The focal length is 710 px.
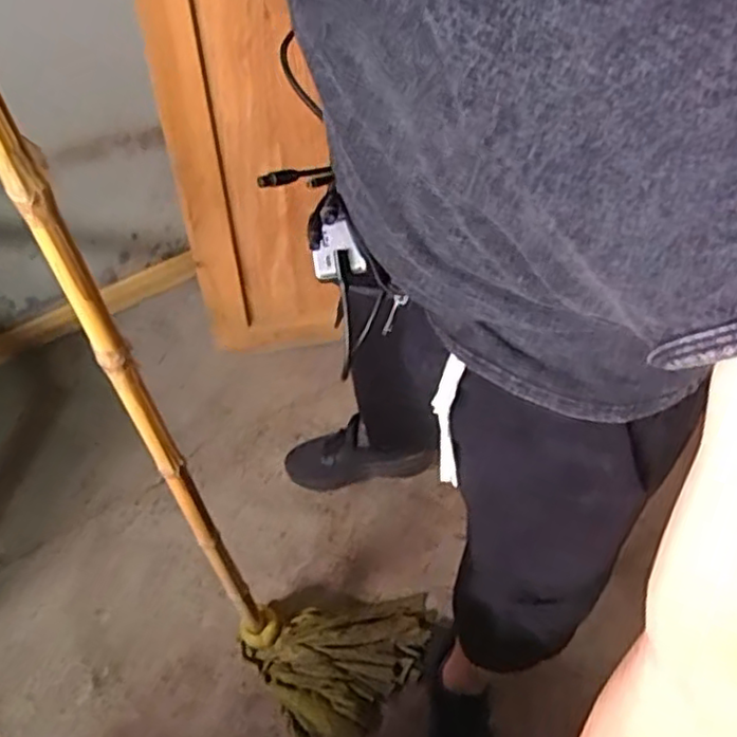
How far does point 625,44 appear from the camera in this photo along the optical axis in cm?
19.7

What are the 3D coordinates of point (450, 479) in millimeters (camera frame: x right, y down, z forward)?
(81, 111, 717)

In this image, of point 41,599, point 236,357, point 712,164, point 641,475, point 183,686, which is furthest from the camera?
point 236,357

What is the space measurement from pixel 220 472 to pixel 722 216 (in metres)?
1.406

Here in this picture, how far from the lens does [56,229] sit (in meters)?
0.481

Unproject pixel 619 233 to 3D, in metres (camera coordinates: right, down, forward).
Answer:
(0.076, -0.041, 0.219)

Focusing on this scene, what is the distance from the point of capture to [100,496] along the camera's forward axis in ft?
4.847

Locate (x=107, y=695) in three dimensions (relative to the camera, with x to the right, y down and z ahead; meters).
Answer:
(-0.443, 0.553, 1.191)

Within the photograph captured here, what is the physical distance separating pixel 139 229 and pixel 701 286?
5.830 ft

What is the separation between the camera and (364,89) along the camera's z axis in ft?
1.119

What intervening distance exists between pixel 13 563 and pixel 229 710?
1.795ft

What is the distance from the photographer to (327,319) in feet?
5.671

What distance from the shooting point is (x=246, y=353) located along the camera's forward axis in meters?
1.712

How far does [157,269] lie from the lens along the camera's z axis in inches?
74.49

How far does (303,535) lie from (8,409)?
31.46 inches

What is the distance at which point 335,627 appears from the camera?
1.221 metres

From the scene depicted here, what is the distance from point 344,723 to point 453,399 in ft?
2.400

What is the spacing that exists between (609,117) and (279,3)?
43.50 inches

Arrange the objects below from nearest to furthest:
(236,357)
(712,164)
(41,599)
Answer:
(712,164), (41,599), (236,357)

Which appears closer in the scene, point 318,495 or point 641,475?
point 641,475

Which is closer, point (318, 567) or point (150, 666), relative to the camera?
point (150, 666)

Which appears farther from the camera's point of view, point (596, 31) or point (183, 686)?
point (183, 686)

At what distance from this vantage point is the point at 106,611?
4.298 feet
